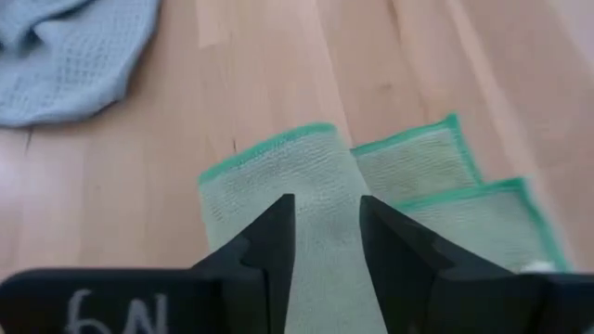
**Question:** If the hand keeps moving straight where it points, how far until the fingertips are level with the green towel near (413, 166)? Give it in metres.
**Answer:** 0.066 m

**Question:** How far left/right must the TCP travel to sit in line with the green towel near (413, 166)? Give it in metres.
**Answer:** 0.056 m to the right

